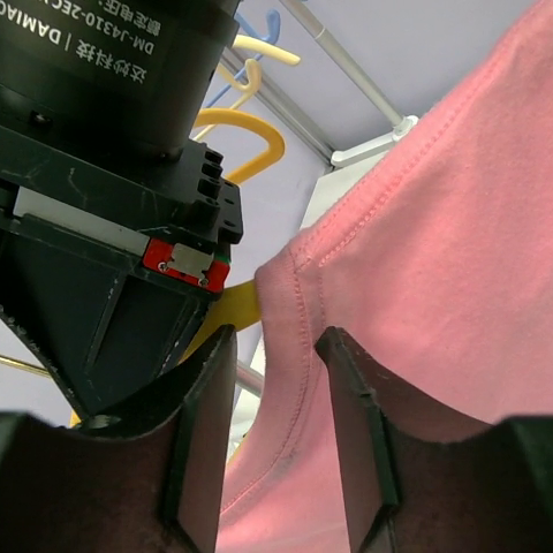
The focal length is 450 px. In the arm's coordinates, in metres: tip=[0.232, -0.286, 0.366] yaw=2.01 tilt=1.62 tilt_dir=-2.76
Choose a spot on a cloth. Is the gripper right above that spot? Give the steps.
Cloth: pixel (487, 262)
Spot straight below the gripper: (285, 339)
Gap right in the picture ≈ 0.059 m
Gap up in the picture ≈ 0.025 m
Picture right, in the arm's axes = (cos(yaw), sin(yaw)) = (cos(2.01), sin(2.01)) = (-0.425, 0.905)
Picture up, in the arm's axes = (-sin(yaw), cos(yaw)) = (-0.905, -0.425)
Move = gap right × picture right + gap up × picture up = 0.059 × (-0.425, 0.905) + 0.025 × (-0.905, -0.425) = (-0.048, 0.043) m
Target = tip + move = (0.232, -0.286) + (-0.048, 0.043) = (0.184, -0.243) m
Length of the move = √((-0.048)² + 0.043²) = 0.064 m
Lined up (within 0.02 m)? 0.064 ≥ 0.02, so no
